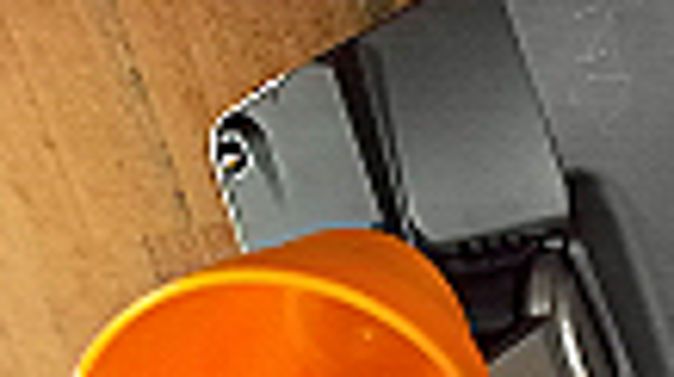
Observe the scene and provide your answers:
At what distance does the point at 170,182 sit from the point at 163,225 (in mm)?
121

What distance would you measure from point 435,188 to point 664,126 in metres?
0.23

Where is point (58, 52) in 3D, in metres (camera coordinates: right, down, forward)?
(-0.638, -0.316, 1.335)

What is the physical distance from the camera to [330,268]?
5.07 inches

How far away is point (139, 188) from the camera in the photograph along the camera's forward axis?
51.85 inches

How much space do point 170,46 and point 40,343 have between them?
4.284 feet

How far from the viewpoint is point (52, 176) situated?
1.54 m

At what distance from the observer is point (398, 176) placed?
1.922 feet

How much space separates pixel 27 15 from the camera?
53.61 inches

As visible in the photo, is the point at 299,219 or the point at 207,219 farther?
the point at 207,219

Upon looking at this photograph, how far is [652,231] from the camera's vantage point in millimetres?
401

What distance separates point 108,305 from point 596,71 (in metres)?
1.48

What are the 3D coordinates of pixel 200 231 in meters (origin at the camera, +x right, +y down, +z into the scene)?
(-0.290, 0.092, 1.237)

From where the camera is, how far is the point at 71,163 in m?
1.46

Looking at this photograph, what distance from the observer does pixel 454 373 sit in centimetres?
11.7

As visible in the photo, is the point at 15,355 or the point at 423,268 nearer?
the point at 423,268

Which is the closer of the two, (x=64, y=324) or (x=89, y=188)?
(x=89, y=188)

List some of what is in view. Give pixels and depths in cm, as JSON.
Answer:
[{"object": "orange bowl", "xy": [275, 355], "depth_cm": 17.0}]
